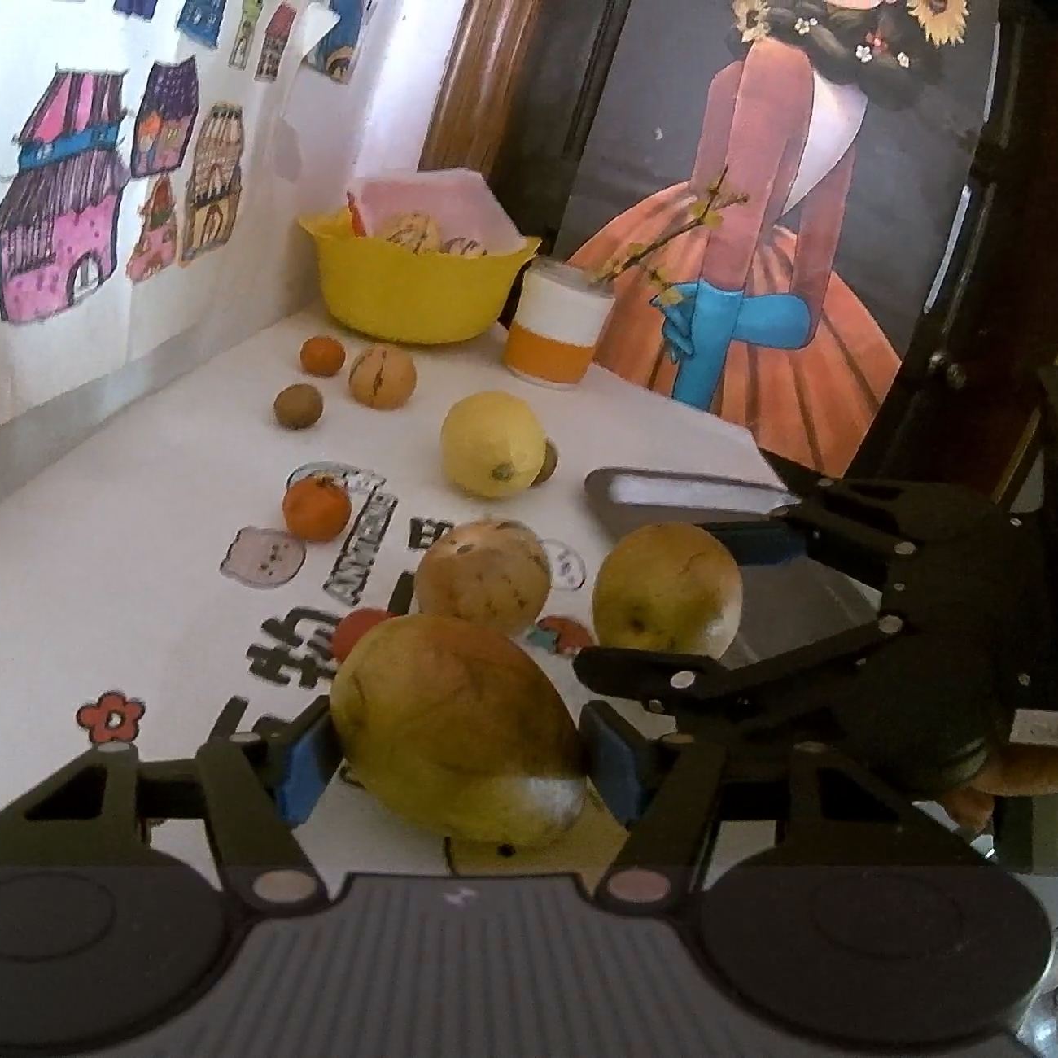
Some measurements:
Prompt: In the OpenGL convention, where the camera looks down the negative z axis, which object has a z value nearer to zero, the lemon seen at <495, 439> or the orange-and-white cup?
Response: the lemon

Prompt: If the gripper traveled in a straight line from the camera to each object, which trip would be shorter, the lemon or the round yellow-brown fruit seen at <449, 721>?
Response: the round yellow-brown fruit

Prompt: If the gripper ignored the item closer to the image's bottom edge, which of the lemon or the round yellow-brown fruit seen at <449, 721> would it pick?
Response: the lemon

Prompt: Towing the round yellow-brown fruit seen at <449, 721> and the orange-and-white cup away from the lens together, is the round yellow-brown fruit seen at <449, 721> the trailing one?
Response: yes

